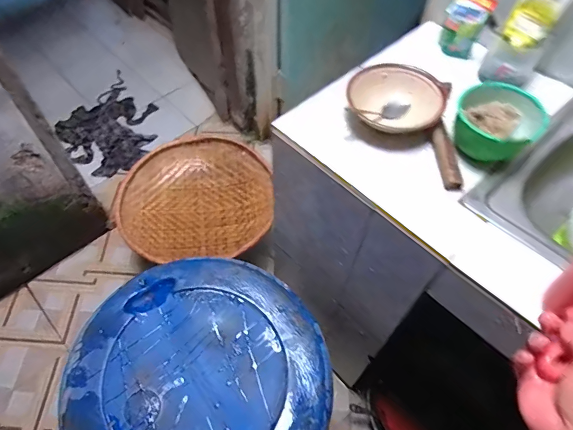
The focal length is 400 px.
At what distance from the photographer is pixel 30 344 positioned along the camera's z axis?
4.372 ft

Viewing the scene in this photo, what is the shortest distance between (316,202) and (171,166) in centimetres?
86.3

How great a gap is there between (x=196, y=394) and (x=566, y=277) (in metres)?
0.640

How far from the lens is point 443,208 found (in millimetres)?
678

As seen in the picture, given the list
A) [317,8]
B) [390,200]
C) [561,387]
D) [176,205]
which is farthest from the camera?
[317,8]

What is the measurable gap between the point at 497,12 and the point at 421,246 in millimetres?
502

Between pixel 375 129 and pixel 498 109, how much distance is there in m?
0.215

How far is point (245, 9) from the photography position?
1460mm

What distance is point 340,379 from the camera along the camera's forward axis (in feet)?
4.162

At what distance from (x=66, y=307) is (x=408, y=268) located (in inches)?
50.87

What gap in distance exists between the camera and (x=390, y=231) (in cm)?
67.9

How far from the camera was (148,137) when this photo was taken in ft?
6.392

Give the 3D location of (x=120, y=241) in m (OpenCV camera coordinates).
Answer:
(-0.690, 0.109, 1.592)

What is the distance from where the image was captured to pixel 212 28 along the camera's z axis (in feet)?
5.676

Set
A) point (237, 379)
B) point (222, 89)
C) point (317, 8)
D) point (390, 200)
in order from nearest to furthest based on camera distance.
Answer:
point (390, 200)
point (237, 379)
point (317, 8)
point (222, 89)

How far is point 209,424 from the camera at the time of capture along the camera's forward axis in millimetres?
726

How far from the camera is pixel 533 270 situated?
24.26 inches

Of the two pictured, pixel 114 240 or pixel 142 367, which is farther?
pixel 114 240

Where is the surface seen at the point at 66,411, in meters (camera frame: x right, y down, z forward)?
(-0.422, 0.378, 0.711)

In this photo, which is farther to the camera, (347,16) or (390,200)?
(347,16)

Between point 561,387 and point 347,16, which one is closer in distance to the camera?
point 561,387

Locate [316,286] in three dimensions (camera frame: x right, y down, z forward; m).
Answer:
(0.080, 0.196, 1.078)

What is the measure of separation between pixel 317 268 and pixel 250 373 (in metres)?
0.337
